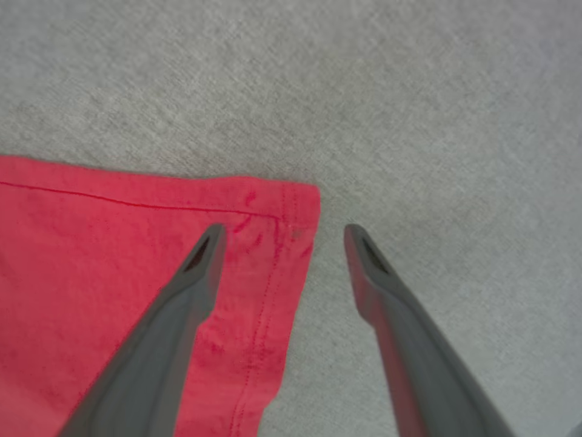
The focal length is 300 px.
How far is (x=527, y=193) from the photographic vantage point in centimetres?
15.8

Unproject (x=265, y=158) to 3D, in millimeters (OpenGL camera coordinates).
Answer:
(-11, 26, -129)

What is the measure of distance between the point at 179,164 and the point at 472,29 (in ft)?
0.47

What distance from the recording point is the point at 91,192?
123mm

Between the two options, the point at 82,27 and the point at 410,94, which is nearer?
the point at 82,27

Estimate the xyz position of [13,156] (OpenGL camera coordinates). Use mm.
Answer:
(-114, 25, -114)

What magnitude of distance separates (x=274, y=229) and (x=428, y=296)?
0.314ft

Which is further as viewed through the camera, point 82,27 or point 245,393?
point 245,393

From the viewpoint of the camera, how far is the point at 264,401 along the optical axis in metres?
0.17

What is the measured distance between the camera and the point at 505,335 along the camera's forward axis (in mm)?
187

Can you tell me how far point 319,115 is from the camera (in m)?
0.13

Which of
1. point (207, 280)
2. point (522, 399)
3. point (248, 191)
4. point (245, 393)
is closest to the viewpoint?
point (207, 280)

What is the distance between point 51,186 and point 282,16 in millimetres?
118

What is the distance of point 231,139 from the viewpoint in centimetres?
12.5

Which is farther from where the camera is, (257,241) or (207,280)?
(257,241)

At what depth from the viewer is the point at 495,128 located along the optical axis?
0.476 ft

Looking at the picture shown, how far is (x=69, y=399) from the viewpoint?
0.15 metres

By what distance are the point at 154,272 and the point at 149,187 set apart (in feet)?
0.13

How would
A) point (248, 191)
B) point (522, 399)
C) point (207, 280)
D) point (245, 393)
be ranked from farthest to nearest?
point (522, 399)
point (245, 393)
point (248, 191)
point (207, 280)

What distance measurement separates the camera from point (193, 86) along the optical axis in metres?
0.12

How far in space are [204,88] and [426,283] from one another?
146mm

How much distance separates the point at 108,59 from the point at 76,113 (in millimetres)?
25

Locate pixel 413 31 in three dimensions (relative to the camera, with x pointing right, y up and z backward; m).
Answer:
(0.052, 0.080, -0.126)
